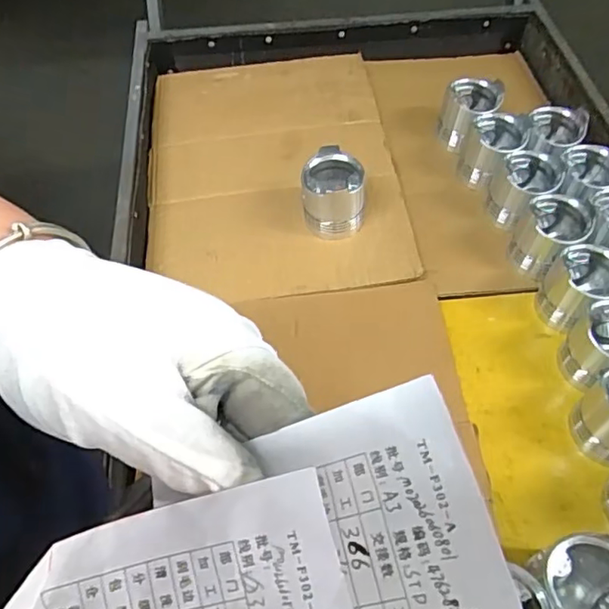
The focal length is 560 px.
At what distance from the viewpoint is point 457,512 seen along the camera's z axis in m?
0.147

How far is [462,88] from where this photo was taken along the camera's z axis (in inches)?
34.71

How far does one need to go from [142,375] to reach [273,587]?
0.071 m

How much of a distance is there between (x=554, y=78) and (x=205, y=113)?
0.606 m

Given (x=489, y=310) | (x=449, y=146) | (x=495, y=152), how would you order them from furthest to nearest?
(x=449, y=146) → (x=495, y=152) → (x=489, y=310)

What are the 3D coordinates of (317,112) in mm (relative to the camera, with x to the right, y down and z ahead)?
(22, -321, 938)

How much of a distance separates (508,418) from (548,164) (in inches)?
14.37

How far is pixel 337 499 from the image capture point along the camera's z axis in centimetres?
16.3

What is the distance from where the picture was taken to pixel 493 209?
81.7 centimetres

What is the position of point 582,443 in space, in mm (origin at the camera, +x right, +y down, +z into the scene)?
(319, 159, 642)

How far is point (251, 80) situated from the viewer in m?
1.002

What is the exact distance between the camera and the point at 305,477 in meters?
0.158

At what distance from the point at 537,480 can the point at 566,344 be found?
0.582 ft

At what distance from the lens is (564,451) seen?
63.0 cm

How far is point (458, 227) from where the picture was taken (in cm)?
81.8

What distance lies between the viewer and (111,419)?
0.157 m

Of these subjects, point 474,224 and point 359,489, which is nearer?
point 359,489

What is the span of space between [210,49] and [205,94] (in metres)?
0.102

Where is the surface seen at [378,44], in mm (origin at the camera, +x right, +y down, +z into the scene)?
(136, -479, 1036)

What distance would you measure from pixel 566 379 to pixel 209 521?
62.7cm

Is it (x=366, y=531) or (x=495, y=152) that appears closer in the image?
(x=366, y=531)

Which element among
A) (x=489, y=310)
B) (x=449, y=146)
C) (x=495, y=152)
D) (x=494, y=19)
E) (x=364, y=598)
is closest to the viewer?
(x=364, y=598)
